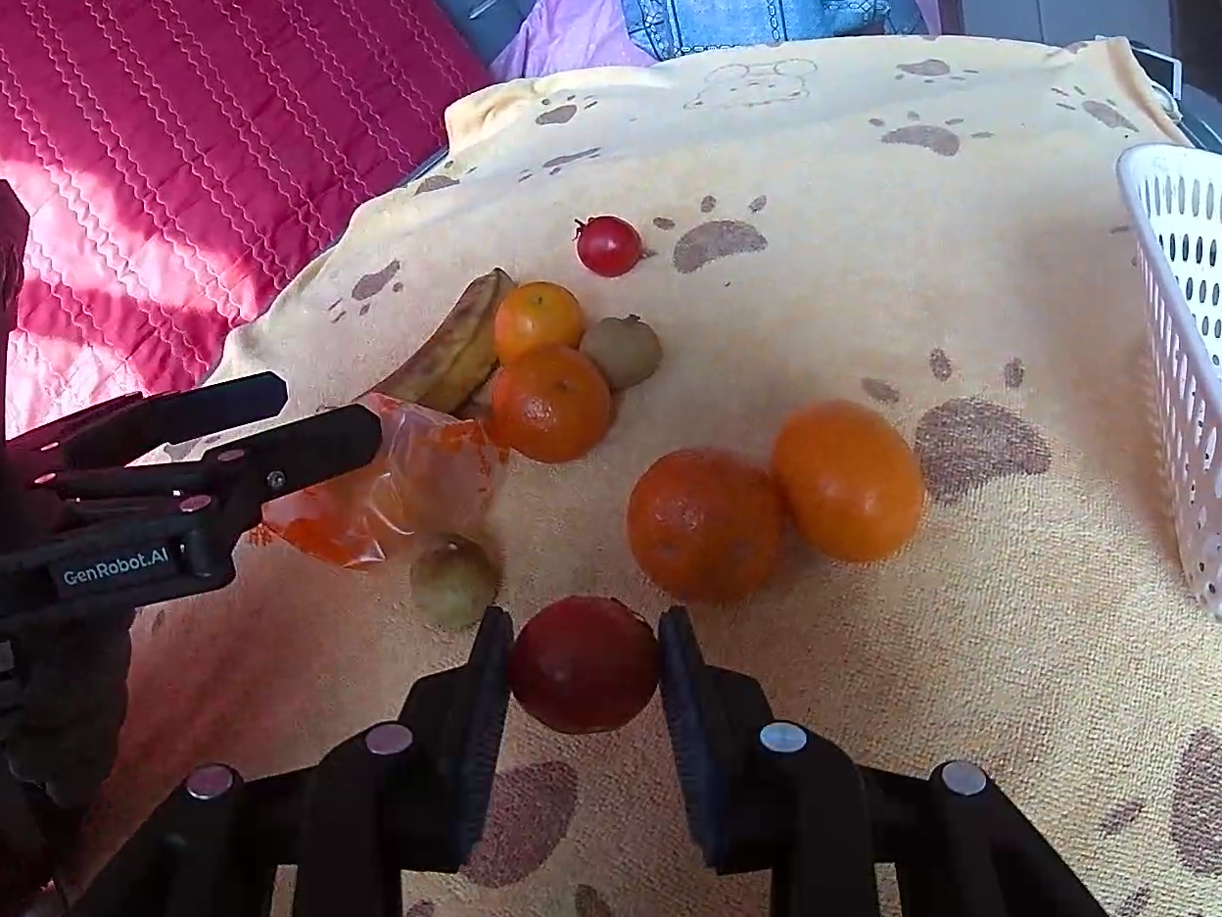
1. If the robot collected items in top-down order as shown in the photo, which of the red tomato located at (585, 664) or the oranges would be collected earlier?
the oranges
2. If pixel rows were numbered from the bottom of the photo upward, which of the oranges or the red tomato located at (585, 664) would sit on a lower-numbered row?
the red tomato
3. A gripper starting at the camera moves straight at a fixed speed. Which of the oranges or the red tomato located at (585, 664) takes less time to reach?
the red tomato
